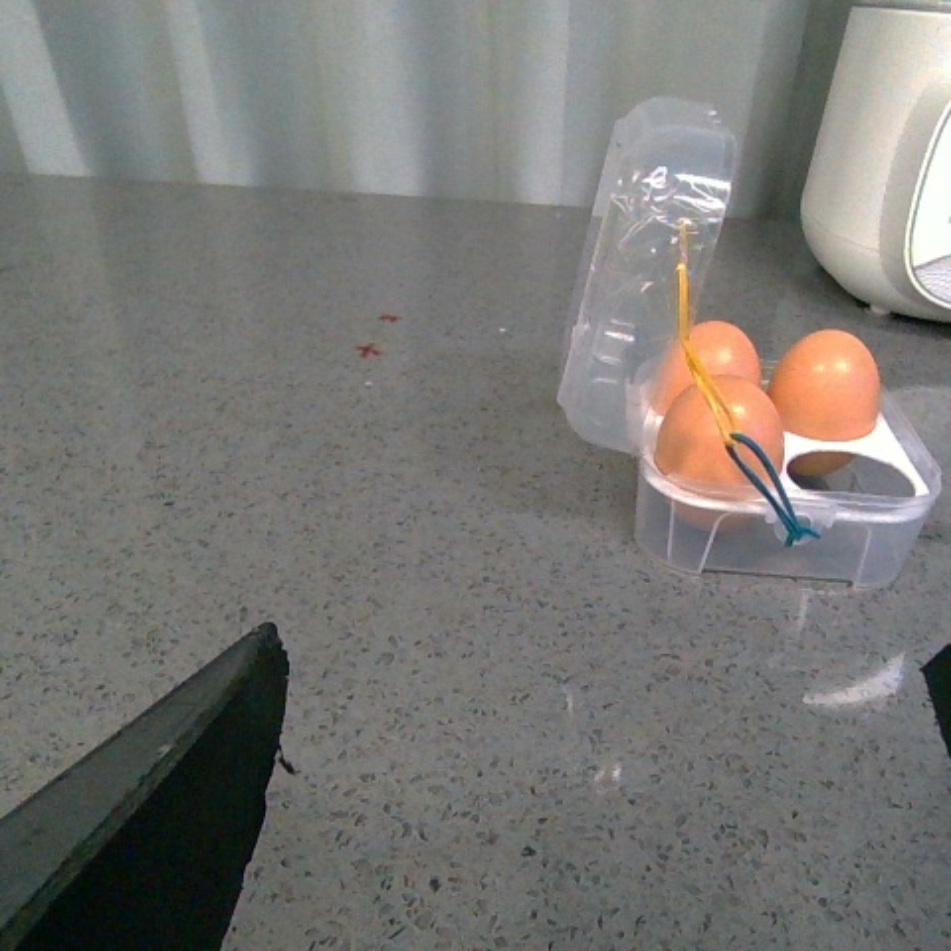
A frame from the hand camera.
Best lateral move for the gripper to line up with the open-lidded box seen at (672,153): right.
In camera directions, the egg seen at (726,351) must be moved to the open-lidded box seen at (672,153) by 1.1 in to the left, 2.0 in up and 2.2 in back.
